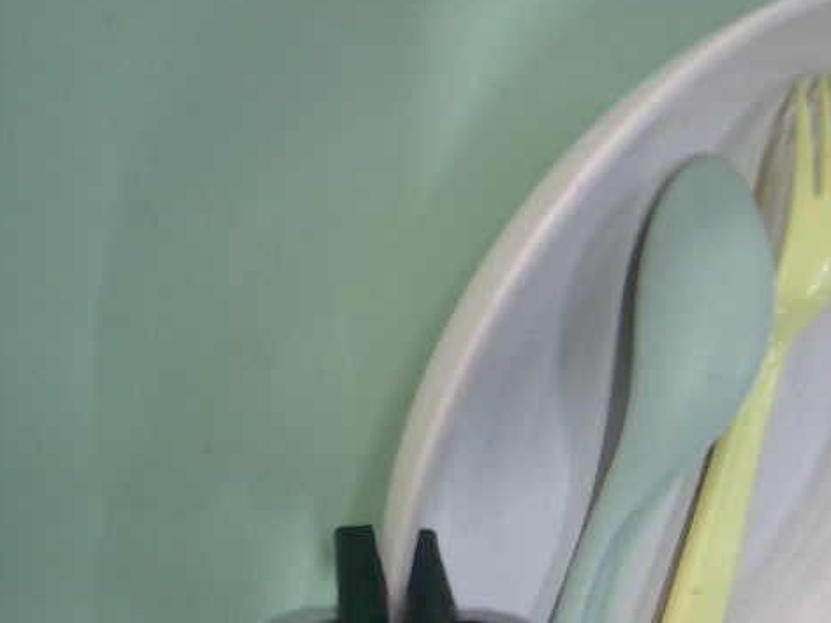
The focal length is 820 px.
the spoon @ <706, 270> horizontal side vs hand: right
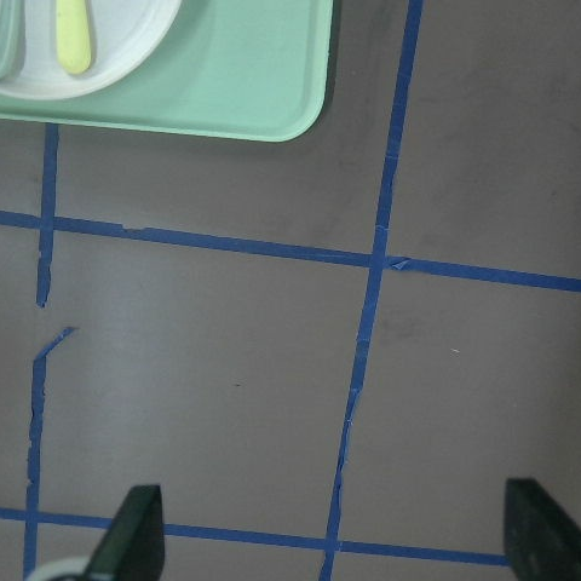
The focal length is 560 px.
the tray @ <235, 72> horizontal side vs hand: left
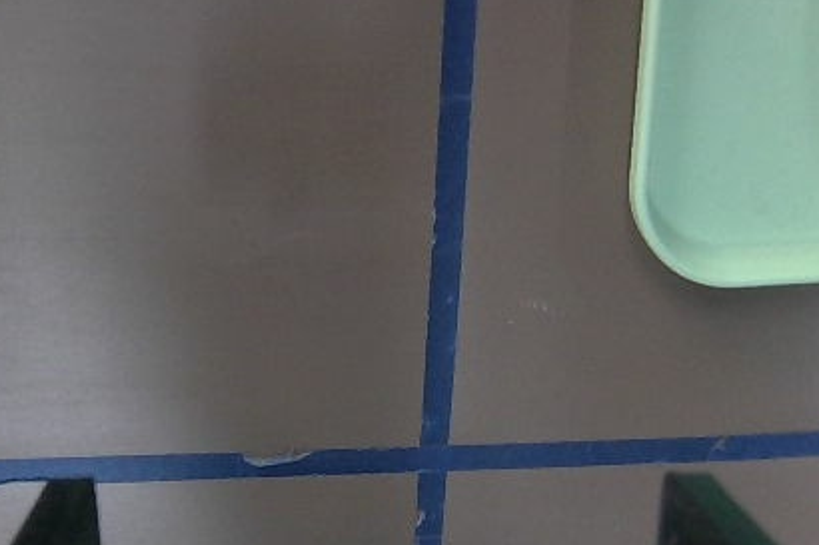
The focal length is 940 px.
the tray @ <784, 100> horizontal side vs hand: right
